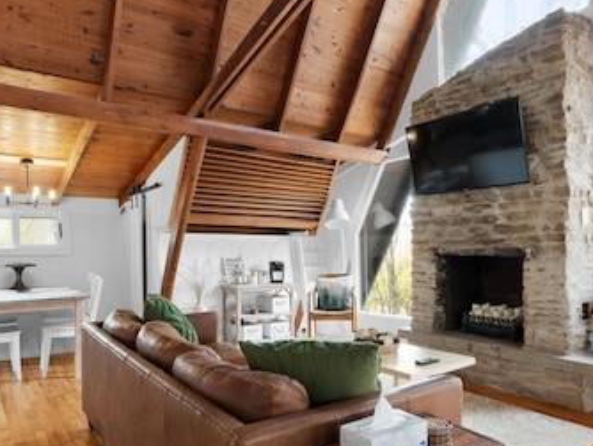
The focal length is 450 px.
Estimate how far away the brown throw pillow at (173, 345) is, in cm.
210.4
